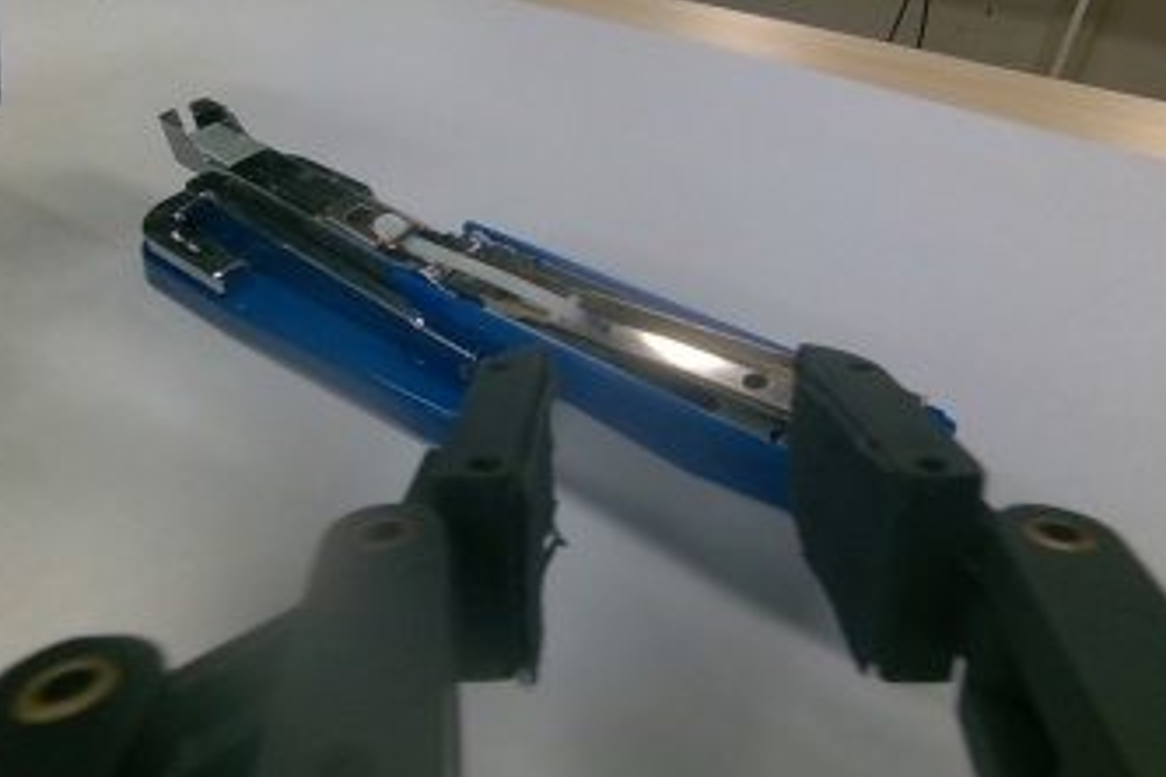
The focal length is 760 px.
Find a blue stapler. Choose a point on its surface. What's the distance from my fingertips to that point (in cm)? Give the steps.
Where the fingertips would meet: pixel (664, 403), depth ≈ 11.2 cm
Blue stapler: pixel (379, 299), depth ≈ 17.5 cm
Ahead = object depth - fingertip depth = 17.5 - 11.2 = 6.3 cm
Right of the fingertips ≈ -6.0 cm
Down from the fingertips ≈ -2.0 cm
Total distance = √(ahead² + right² + down²) = √(6.3² + (-6.0)² + (-2.0)²) = 8.9 cm
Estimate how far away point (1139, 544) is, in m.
0.15
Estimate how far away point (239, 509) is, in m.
0.16
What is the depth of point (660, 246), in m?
0.22
